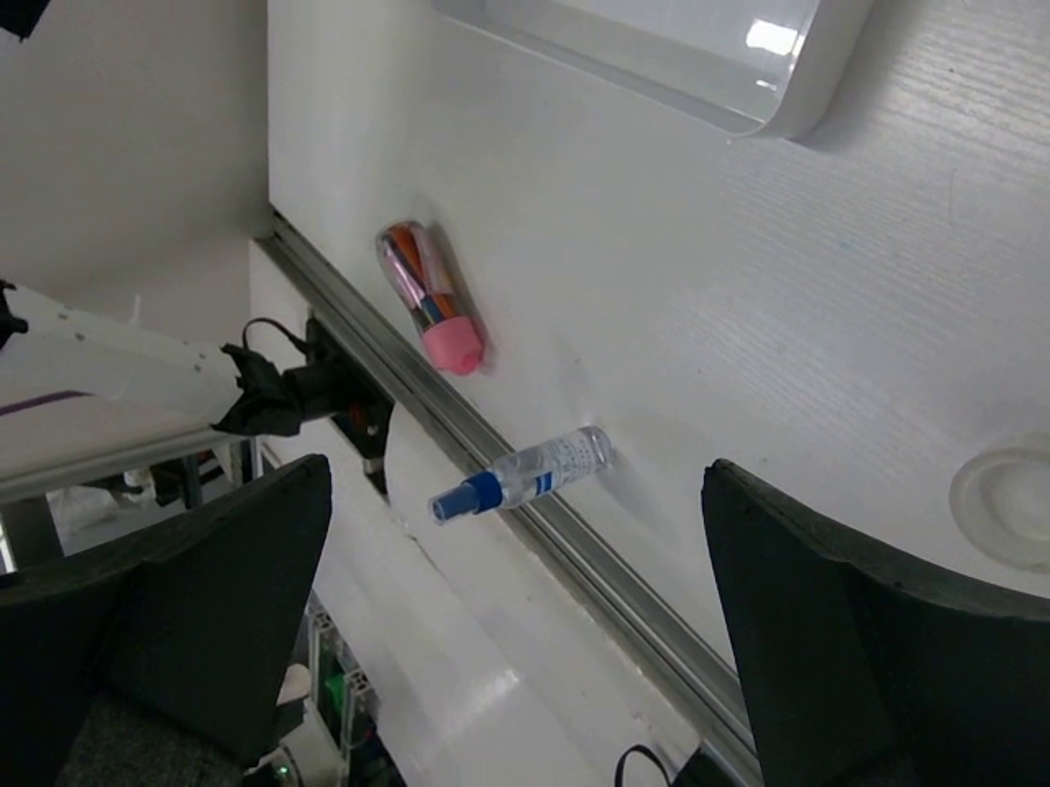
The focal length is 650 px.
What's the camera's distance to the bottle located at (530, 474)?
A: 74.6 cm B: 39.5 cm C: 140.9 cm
B: 39.5 cm

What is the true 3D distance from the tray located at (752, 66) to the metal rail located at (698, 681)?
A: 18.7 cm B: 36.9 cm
B: 36.9 cm

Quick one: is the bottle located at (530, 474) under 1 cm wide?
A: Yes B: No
B: No

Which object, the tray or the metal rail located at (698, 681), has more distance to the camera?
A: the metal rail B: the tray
A: the metal rail

